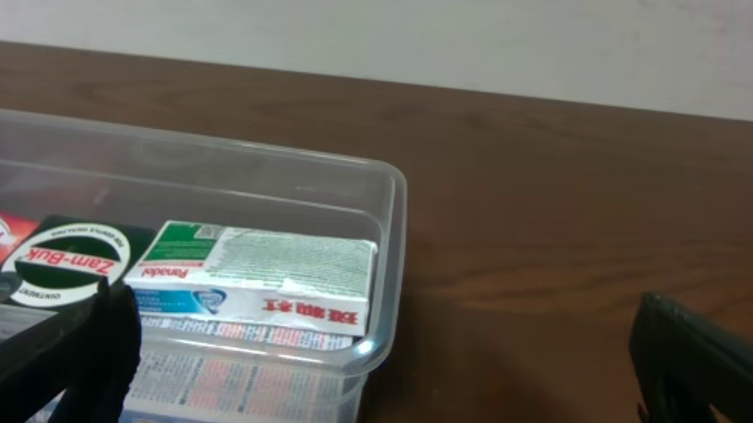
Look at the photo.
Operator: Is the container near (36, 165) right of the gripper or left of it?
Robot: left
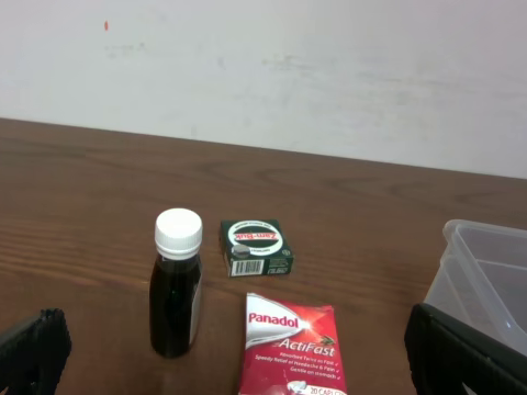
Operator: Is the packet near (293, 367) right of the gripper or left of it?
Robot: right
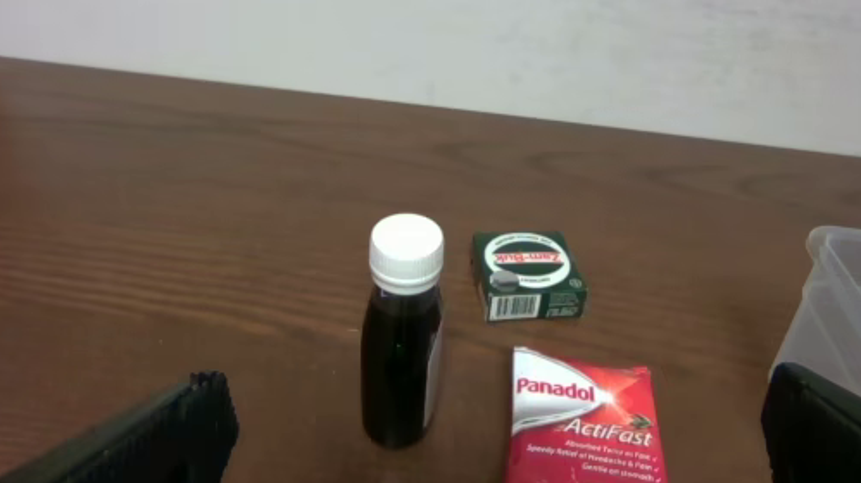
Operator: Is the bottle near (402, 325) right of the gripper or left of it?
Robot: left
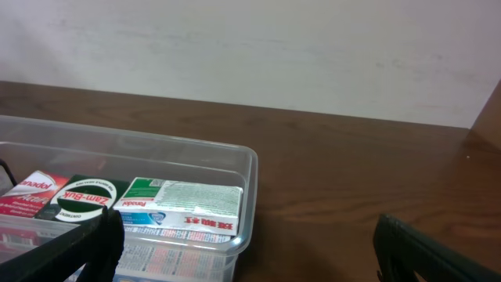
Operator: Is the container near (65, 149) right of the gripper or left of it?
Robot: left
